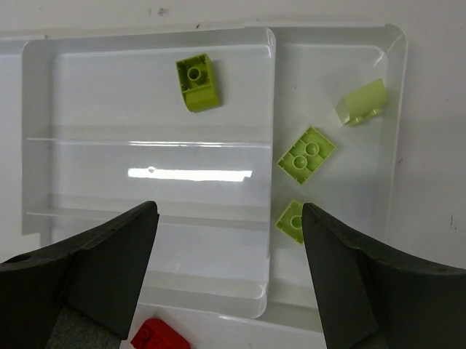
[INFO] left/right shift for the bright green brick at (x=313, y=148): 0.073 m to the right
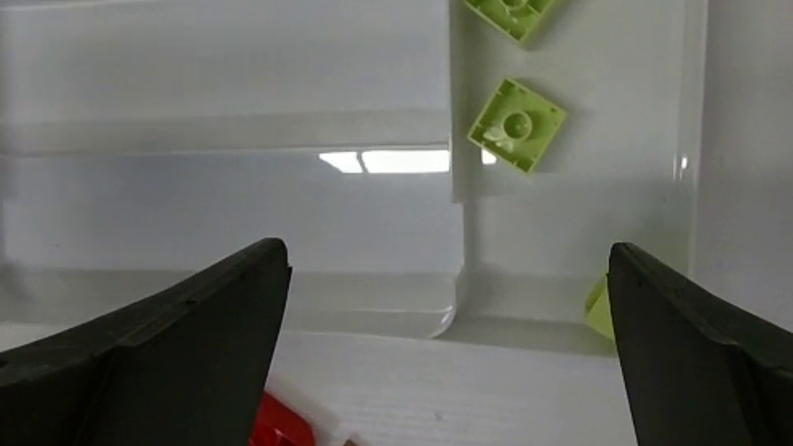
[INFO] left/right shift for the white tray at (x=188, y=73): 0.137 m to the left
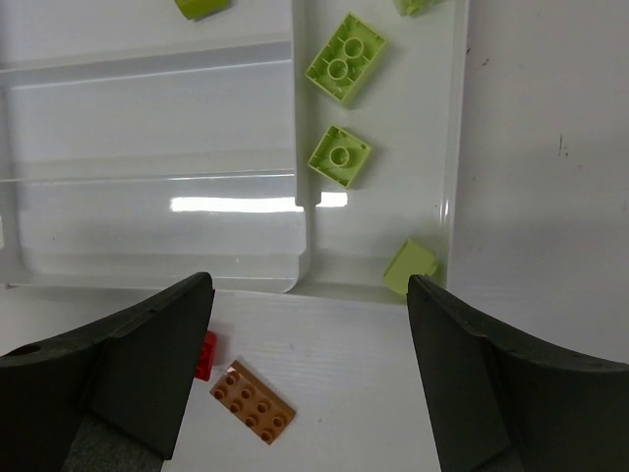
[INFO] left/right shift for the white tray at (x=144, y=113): 0.134 m to the left
